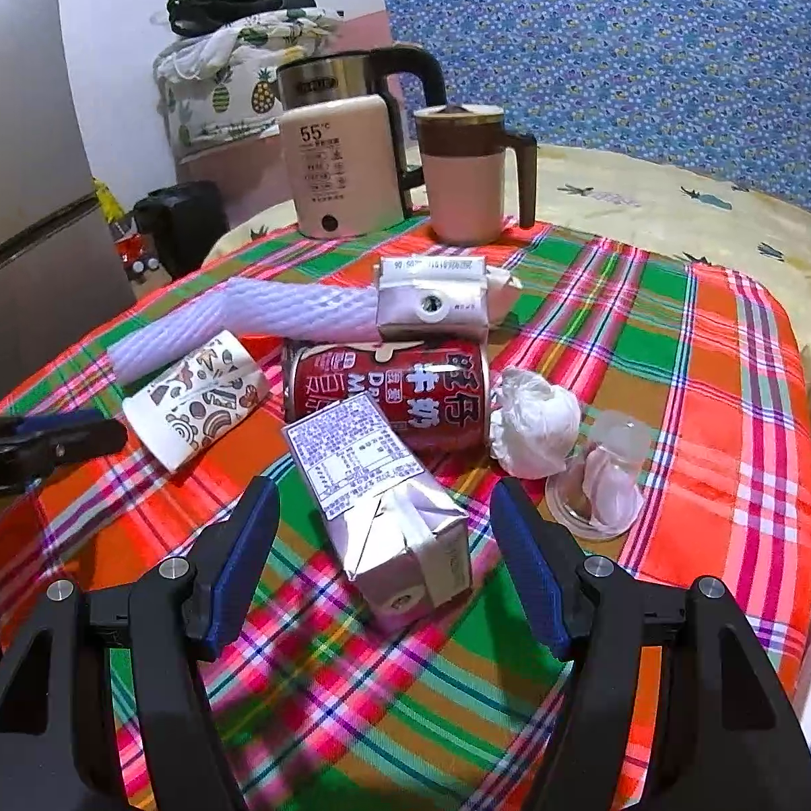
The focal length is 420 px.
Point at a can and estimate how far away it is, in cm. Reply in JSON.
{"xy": [430, 386], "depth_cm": 16.7}
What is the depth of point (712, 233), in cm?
57.2
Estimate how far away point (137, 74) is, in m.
0.899
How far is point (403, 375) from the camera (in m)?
0.170
